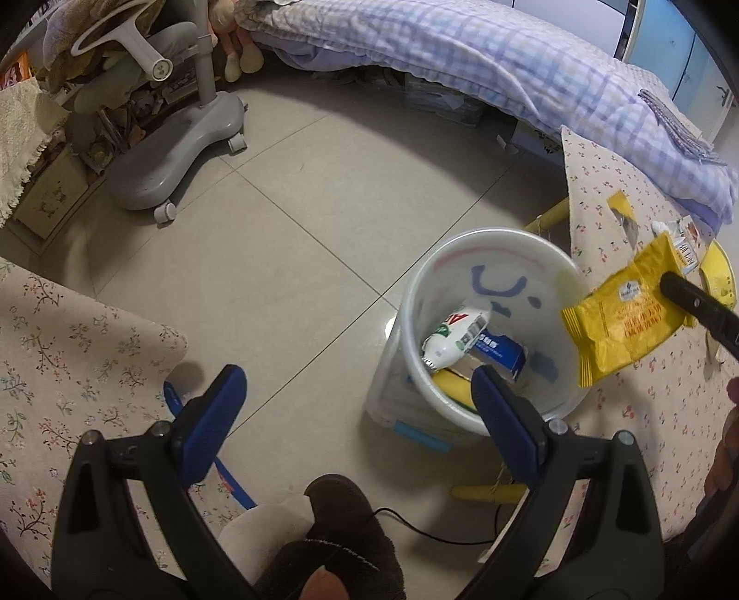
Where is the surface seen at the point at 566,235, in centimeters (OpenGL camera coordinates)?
(55.0, 14.6, -59.8)

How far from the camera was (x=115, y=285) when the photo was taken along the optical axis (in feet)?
1.944

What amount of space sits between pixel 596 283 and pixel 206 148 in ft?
3.605

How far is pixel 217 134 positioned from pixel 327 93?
47.6cm

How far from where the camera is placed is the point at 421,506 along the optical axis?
385mm

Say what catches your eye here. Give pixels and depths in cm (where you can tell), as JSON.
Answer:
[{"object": "tablecloth", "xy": [596, 194]}, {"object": "chair", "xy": [180, 153], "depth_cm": 65.5}, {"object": "tiled floor", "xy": [295, 240], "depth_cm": 61.7}, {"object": "wrapper", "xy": [619, 323]}, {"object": "round white bin", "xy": [489, 333]}, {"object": "bed", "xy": [485, 60]}]

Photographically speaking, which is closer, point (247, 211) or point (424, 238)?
point (424, 238)

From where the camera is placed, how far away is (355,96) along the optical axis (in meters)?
0.901

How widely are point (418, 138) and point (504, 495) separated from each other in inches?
35.06

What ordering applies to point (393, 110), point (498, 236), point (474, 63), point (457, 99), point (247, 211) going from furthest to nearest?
point (393, 110) > point (457, 99) > point (247, 211) > point (474, 63) > point (498, 236)

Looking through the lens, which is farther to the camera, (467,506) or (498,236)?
(467,506)

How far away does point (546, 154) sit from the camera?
72.4cm

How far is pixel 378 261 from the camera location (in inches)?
23.10

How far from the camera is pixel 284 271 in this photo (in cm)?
58.5

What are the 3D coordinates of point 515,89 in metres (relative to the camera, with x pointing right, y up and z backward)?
(0.324, 0.414, -0.409)

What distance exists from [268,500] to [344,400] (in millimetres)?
246

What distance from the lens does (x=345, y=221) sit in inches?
24.99

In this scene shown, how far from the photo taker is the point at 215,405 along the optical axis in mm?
80
